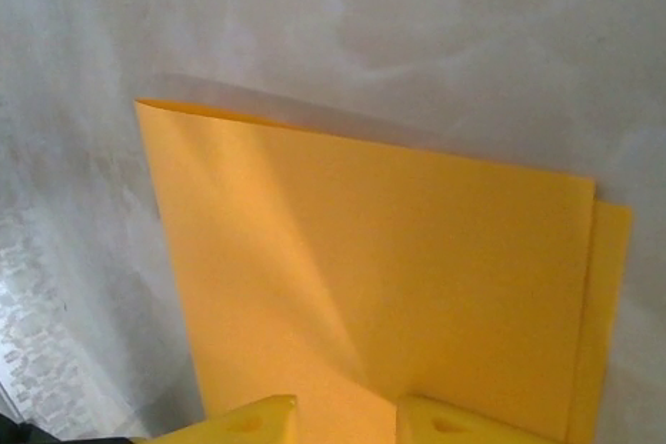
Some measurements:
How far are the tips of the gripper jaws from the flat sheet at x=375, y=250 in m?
Roughly 0.032 metres.
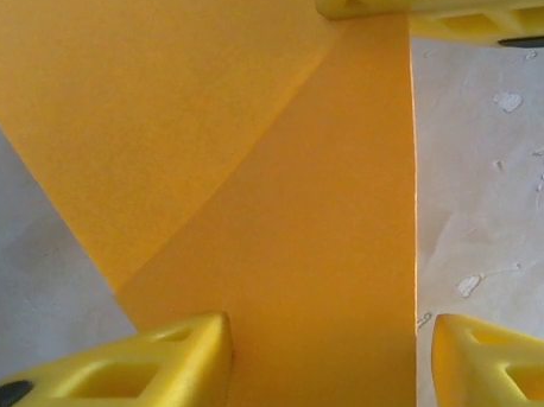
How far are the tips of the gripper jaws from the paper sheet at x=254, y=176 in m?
Roughly 0.036 metres.
